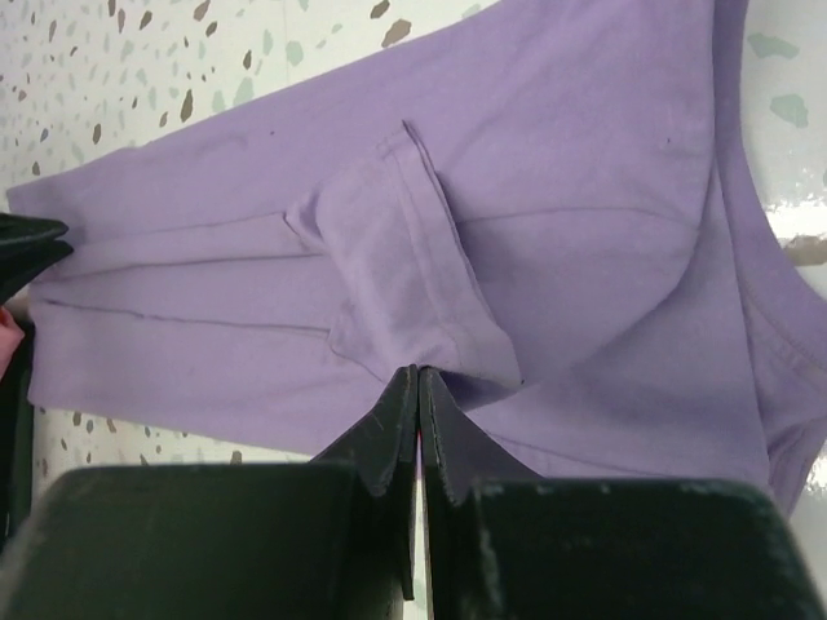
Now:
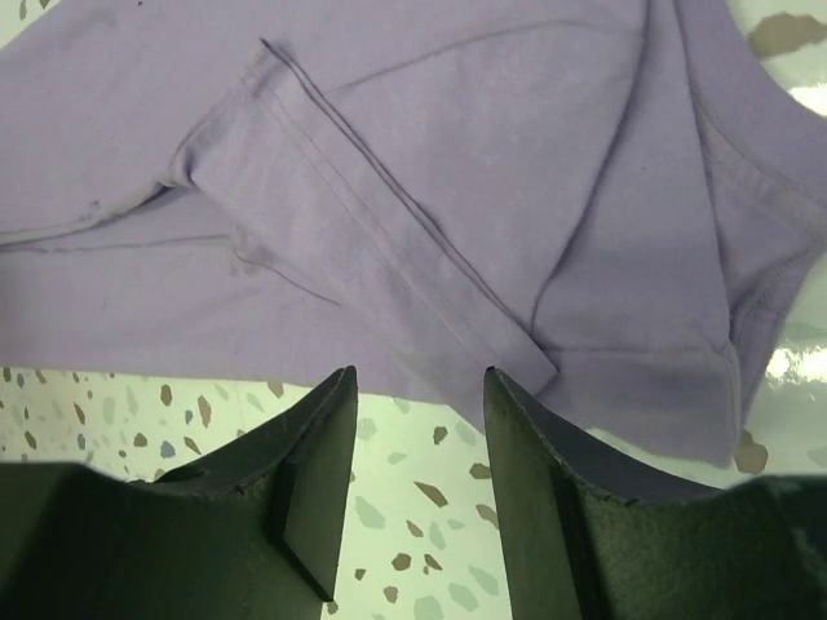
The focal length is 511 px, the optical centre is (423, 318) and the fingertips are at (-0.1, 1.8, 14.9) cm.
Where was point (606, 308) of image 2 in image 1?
[659, 437]
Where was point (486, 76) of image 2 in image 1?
[568, 238]
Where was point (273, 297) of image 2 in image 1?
[358, 389]
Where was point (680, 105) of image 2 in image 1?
[729, 285]
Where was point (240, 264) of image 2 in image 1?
[333, 356]
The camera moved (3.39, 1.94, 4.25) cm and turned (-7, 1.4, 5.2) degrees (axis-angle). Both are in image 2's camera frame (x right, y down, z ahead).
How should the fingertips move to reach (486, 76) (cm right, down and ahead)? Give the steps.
In image 1: (568, 238)
Lens distortion: small
Without the rotation = (568, 238) rotated by (7, -1.4, -5.2) degrees = (548, 161)
Parallax in y = 161 - 76 = 85 px
Pixels from centre = 161 - 318 = -157 px
Depth = (focal length * move down - pixels from centre * move ahead) / parallax = (511 * 1.94 - (-157) * 4.25) / 85 = (991.34 - (-667.25)) / 85 = 1658.59 / 85 = 19.5 cm
Right of the camera = (x - centre x) * depth / focal length = (486 - 423) * 19.5 / 511 = 2.4 cm
Down from the camera = (y - centre y) * depth / focal length = (76 - 318) * 19.5 / 511 = -9.2 cm
Offset = (right, down, depth) - fingertips = (2.4, -9.2, 19.5) - (-0.1, 1.8, 14.9) = (2.5, -11.0, 4.6) cm
Between the fingers? no
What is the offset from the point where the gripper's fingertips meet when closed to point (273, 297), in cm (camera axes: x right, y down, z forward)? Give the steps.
In image 1: (358, 389)
Lens distortion: small
Without the rotation = (358, 389) rotated by (7, -1.4, -5.2) degrees = (350, 332)
Parallax in x = 350 - 273 = 77 px
Pixels from centre = 350 - 423 = -73 px
Depth = (focal length * move right - pixels from centre * move ahead) / parallax = (511 * 3.39 - (-73) * 4.25) / 77 = (1732.29 - (-310.25)) / 77 = 2042.54 / 77 = 26.5 cm
Right of the camera = (x - centre x) * depth / focal length = (273 - 423) * 26.5 / 511 = -7.8 cm
Down from the camera = (y - centre y) * depth / focal length = (297 - 318) * 26.5 / 511 = -1.1 cm
Offset = (right, down, depth) - fingertips = (-7.8, -1.1, 26.5) - (-0.1, 1.8, 14.9) = (-7.7, -2.9, 11.6) cm
Between the fingers? no
